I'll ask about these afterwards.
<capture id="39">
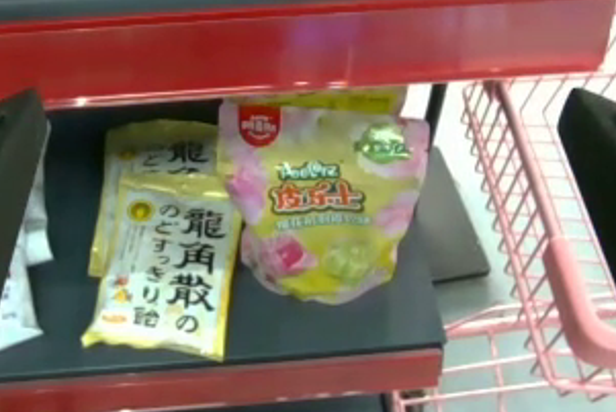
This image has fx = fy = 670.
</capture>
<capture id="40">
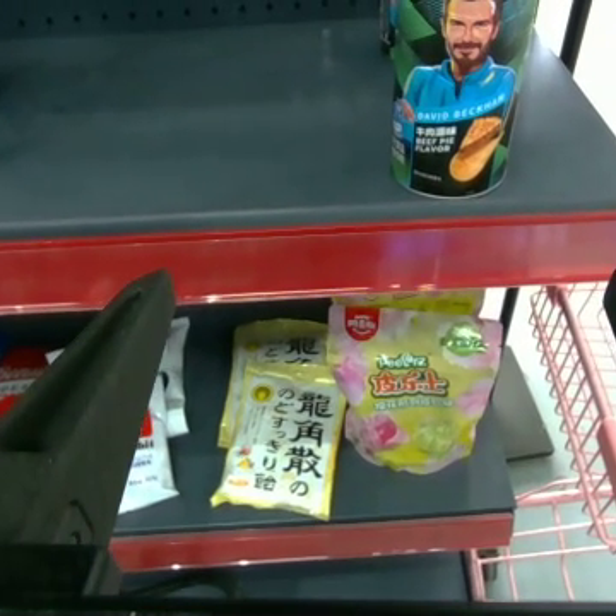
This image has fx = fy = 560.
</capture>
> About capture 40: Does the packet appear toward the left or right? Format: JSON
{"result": "right"}
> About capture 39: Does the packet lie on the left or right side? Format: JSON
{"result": "left"}
